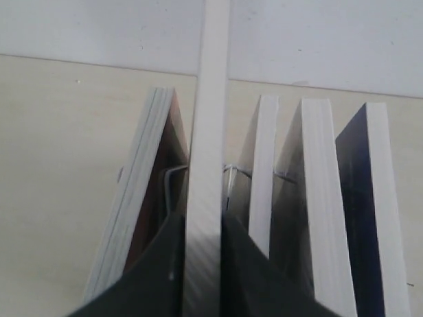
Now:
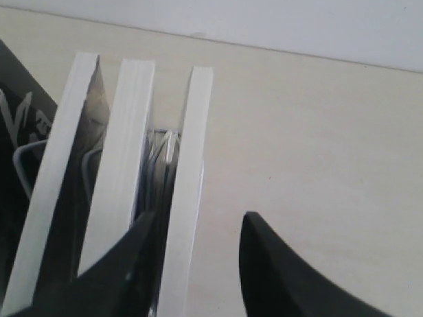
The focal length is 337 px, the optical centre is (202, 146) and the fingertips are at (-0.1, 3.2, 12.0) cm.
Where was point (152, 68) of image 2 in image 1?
[327, 104]
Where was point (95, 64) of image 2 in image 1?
[278, 104]
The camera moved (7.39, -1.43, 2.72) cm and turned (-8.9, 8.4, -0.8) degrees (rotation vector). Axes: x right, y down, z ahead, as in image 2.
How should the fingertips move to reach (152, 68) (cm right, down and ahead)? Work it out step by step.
Same point in image 1: (327, 104)
Lens distortion: small
With the camera's turn undone = (327, 104) rotated by (8.9, -8.4, 0.8) degrees = (277, 54)
Disparity in x = 277 - 152 = 125 px
Pixels from centre = 277 - 202 = 75 px
Depth = (focal length * move right - pixels from centre * move ahead) / disparity = (337 * 7.39 - 75 * 2.72) / 125 = (2490.43 - 204) / 125 = 2286.43 / 125 = 18.3 cm
Right of the camera = (x - centre x) * depth / focal length = (152 - 202) * 18.3 / 337 = -2.7 cm
Down from the camera = (y - centre y) * depth / focal length = (68 - 146) * 18.3 / 337 = -4.2 cm
From the fingertips = (right, down, depth) - fingertips = (-2.7, -4.2, 18.3) - (-0.1, 3.2, 12.0) = (-2.6, -7.4, 6.3) cm
Between the fingers? no
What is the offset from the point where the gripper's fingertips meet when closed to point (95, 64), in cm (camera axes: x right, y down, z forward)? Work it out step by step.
Same point in image 1: (278, 104)
Lens distortion: small
With the camera's turn undone = (278, 104) rotated by (8.9, -8.4, 0.8) degrees = (230, 52)
Disparity in x = 230 - 95 = 135 px
Pixels from centre = 230 - 202 = 28 px
Depth = (focal length * move right - pixels from centre * move ahead) / disparity = (337 * 7.39 - 28 * 2.72) / 135 = (2490.43 - 76.16) / 135 = 2414.27 / 135 = 17.9 cm
Right of the camera = (x - centre x) * depth / focal length = (95 - 202) * 17.9 / 337 = -5.7 cm
Down from the camera = (y - centre y) * depth / focal length = (64 - 146) * 17.9 / 337 = -4.4 cm
From the fingertips = (right, down, depth) - fingertips = (-5.7, -4.4, 17.9) - (-0.1, 3.2, 12.0) = (-5.6, -7.6, 5.9) cm
Between the fingers? no
